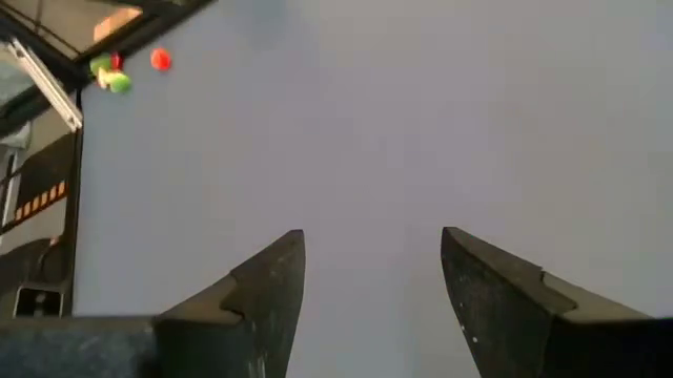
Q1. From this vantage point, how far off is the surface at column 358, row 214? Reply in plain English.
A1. The surface at column 358, row 214 sits 31.6cm from the camera.

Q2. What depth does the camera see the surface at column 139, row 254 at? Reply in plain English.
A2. The distance between the camera and the surface at column 139, row 254 comes out to 39.0cm.

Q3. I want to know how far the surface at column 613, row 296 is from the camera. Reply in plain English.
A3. In this image, the depth of the surface at column 613, row 296 is roughly 22.6cm.

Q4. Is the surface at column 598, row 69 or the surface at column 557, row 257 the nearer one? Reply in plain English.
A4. From the camera's viewpoint, the closer of the surface at column 598, row 69 and the surface at column 557, row 257 is the surface at column 557, row 257.

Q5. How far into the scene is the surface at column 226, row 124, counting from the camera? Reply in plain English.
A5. In this image, the depth of the surface at column 226, row 124 is roughly 43.0cm.

